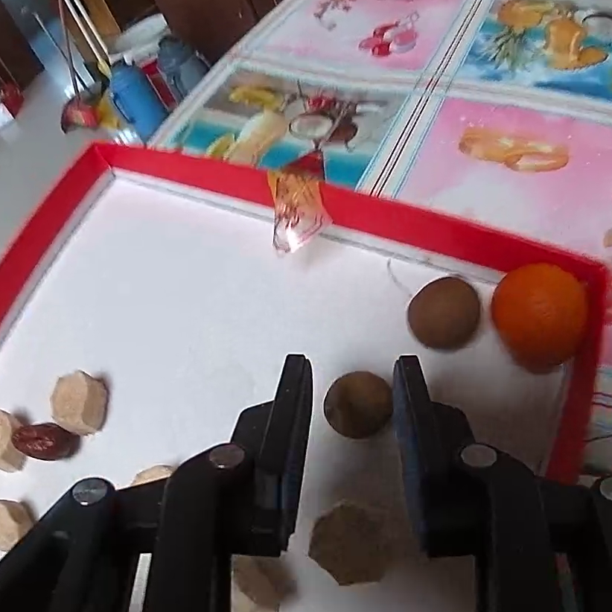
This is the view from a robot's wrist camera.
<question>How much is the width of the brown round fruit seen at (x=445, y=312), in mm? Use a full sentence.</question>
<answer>To grasp the brown round fruit seen at (x=445, y=312), the gripper must open about 24 mm.</answer>
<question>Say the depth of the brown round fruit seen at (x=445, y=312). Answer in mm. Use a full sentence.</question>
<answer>The distance from the camera to the brown round fruit seen at (x=445, y=312) comes out to 145 mm.</answer>
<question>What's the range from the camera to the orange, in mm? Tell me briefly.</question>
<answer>The orange lies at roughly 129 mm from the camera.</answer>
